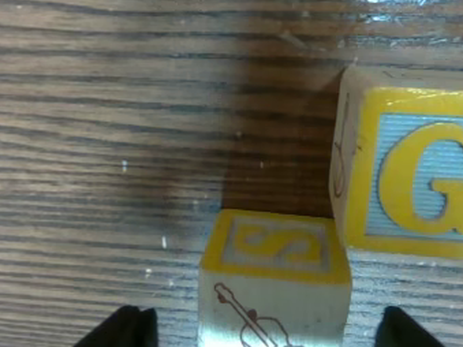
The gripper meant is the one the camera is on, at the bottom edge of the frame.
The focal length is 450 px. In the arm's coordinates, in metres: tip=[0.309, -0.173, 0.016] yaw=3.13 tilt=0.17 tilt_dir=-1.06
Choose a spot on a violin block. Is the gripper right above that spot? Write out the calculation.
Violin block: at (273, 290)
Going straight down, the gripper lands at: (246, 332)
Offset right in the picture ≈ 0.006 m
Offset up in the picture ≈ 0.015 m
Picture right, in the arm's axes = (cos(yaw), sin(yaw)) = (cos(3.13), sin(3.13)) = (-1.000, 0.012)
Picture up, in the arm's axes = (-sin(yaw), cos(yaw)) = (-0.012, -1.000)
Move = offset right * picture right + offset up * picture up = 0.006 * (-1.000, 0.012) + 0.015 * (-0.012, -1.000) = (-0.006, -0.015) m
Target = tip + move = (0.309, -0.173) + (-0.006, -0.015) = (0.303, -0.188) m
Distance to move = sqrt((-0.006)^2 + (-0.015)^2) = 0.016 m
Lined up (within 0.02 m)? 0.016 < 0.02, so yes
